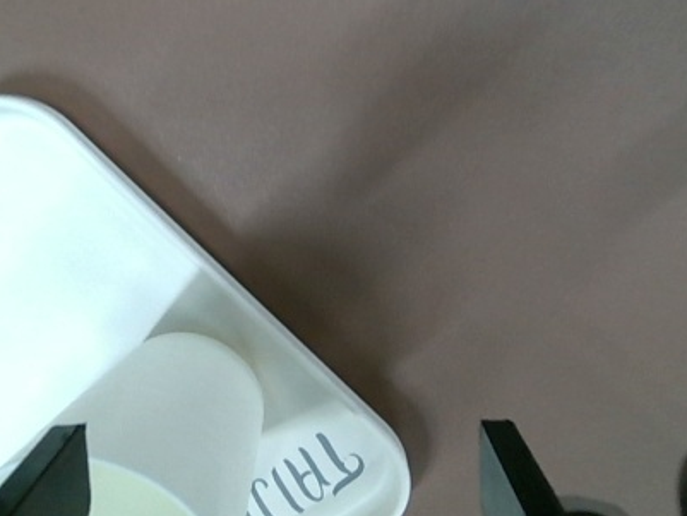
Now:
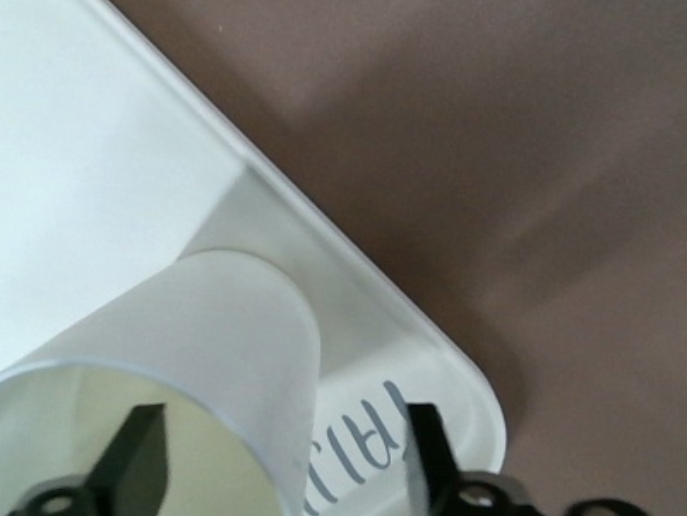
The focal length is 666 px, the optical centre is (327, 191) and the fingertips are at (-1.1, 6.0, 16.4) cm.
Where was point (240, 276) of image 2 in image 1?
[195, 353]
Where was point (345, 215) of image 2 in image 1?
[280, 302]
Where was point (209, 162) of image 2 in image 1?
[170, 263]
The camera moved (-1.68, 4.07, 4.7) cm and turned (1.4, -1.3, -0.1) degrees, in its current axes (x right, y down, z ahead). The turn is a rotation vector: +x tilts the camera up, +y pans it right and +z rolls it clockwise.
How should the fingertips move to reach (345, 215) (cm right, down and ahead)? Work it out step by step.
Match in image 1: (280, 302)
Lens distortion: small
Without the rotation = (280, 302) rotated by (-1.4, 1.3, 0.1) degrees = (295, 319)
Parallax in y = 319 - 215 = 104 px
Pixels from centre = 319 - 191 = 128 px
Depth = (focal length * move down - pixels from centre * move ahead) / parallax = (666 * 4.07 - 128 * 4.7) / 104 = (2710.62 - 601.6) / 104 = 2109.02 / 104 = 20.3 cm
Right of the camera = (x - centre x) * depth / focal length = (345 - 327) * 20.3 / 666 = 0.5 cm
Down from the camera = (y - centre y) * depth / focal length = (215 - 191) * 20.3 / 666 = 0.7 cm
Offset = (right, down, depth) - fingertips = (0.5, 0.7, 20.3) - (-1.1, 6.0, 16.4) = (1.6, -5.3, 3.9) cm
Is that point where the fingertips would close? no
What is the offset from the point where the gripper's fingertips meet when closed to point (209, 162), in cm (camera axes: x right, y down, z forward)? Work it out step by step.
Match in image 1: (170, 263)
Lens distortion: small
Without the rotation = (170, 263) rotated by (-1.4, 1.3, 0.1) degrees = (185, 279)
Parallax in y = 279 - 162 = 117 px
Pixels from centre = 279 - 191 = 88 px
Depth = (focal length * move down - pixels from centre * move ahead) / parallax = (666 * 4.07 - 88 * 4.7) / 117 = (2710.62 - 413.6) / 117 = 2297.02 / 117 = 19.6 cm
Right of the camera = (x - centre x) * depth / focal length = (209 - 327) * 19.6 / 666 = -3.5 cm
Down from the camera = (y - centre y) * depth / focal length = (162 - 191) * 19.6 / 666 = -0.9 cm
Offset = (right, down, depth) - fingertips = (-3.5, -0.9, 19.6) - (-1.1, 6.0, 16.4) = (-2.4, -6.9, 3.2) cm
Is that point where the fingertips would close? no
